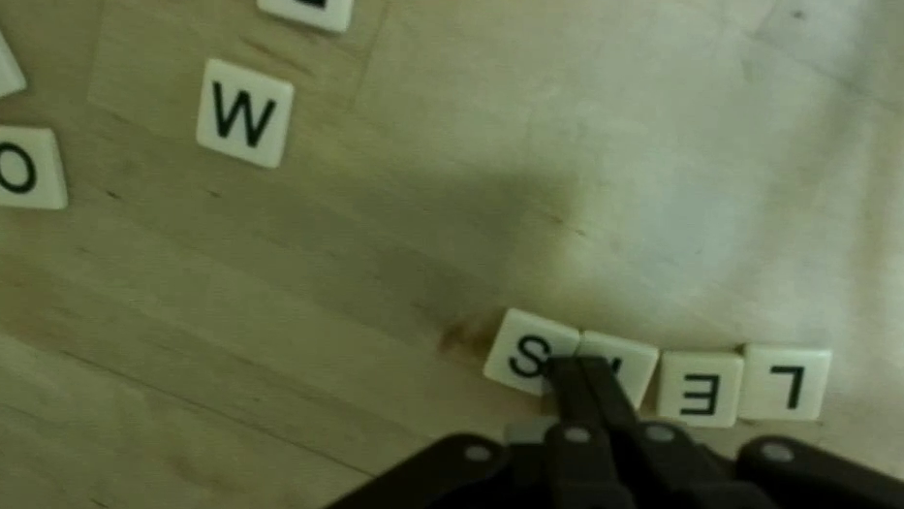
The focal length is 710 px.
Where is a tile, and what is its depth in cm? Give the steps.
Pixel: (785, 370)
Opposite edges: (745, 380), (826, 387)
Span in the image = √((826 - 745)² + (387 - 380)²) = 81 px
Physical span ≈ 1.9 cm
Distance from the camera = focal length · physical span / span in the image = 710 · 1.9 / 81 = 16.7 cm
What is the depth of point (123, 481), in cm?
20.8
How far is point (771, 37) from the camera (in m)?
0.14
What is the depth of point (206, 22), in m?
0.15
